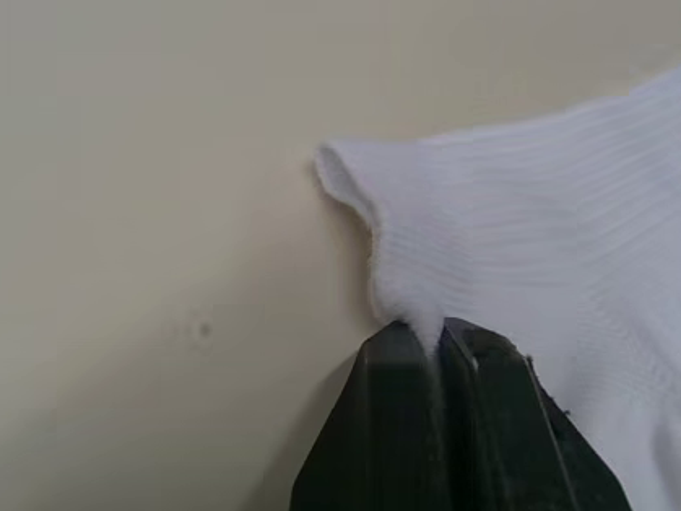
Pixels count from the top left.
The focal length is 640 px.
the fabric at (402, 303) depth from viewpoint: 0.09 m.
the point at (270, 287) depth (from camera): 0.11 m.
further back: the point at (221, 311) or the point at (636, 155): The point at (636, 155).
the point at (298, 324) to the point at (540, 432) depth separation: 0.04 m.
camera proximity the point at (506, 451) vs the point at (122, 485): The point at (506, 451).
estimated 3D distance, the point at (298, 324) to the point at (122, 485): 0.03 m.
